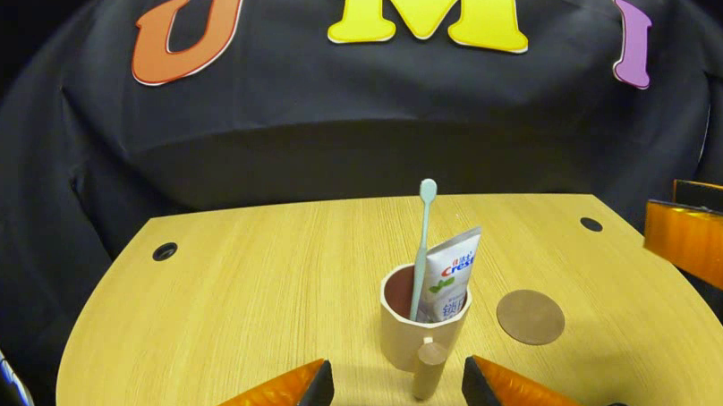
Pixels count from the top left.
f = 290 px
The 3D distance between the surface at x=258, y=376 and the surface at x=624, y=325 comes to 482 mm.
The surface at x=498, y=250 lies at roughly 416 mm from the camera.
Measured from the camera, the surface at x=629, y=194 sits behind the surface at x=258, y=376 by 310 mm.
